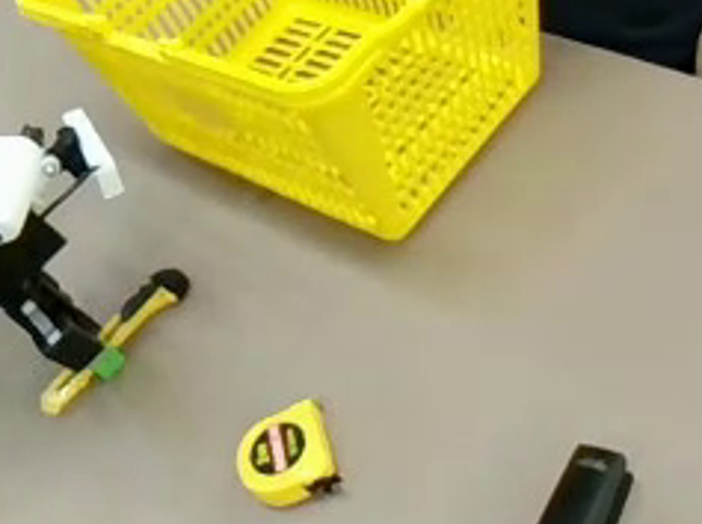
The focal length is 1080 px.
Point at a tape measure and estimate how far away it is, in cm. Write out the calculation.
Location: (288, 466)
Endpoints: (240, 479), (327, 441)
Span in the image = √((327 - 240)² + (479 - 441)²) = 95 px
Physical span ≈ 6.0 cm
Distance = focal length × physical span / span in the image = 1080 × 6.0 / 95 = 68.2 cm
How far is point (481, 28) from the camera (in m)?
0.694
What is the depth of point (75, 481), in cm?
73.3
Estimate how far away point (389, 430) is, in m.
0.674
